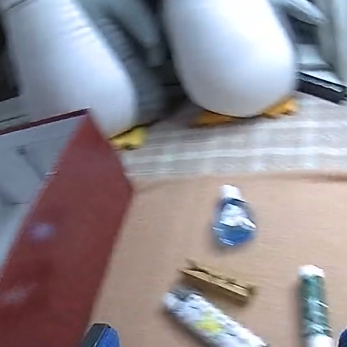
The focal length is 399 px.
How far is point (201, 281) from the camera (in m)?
0.290
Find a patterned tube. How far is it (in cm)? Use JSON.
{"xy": [214, 327], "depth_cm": 26.3}
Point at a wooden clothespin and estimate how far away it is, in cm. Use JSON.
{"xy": [216, 283], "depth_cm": 28.3}
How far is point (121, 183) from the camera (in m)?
0.357
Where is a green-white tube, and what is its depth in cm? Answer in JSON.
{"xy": [314, 316], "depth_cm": 24.6}
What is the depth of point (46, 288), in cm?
25.2
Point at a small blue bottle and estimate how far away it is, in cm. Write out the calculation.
Position in the image: (234, 219)
Edges: (212, 221), (251, 210)
Apparent size = √((251 - 212)² + (221 - 210)²) = 41 px
Physical size ≈ 3.4 cm
Depth = focal length × physical size / apparent size = 399 × 3.4 / 41 = 33.1 cm
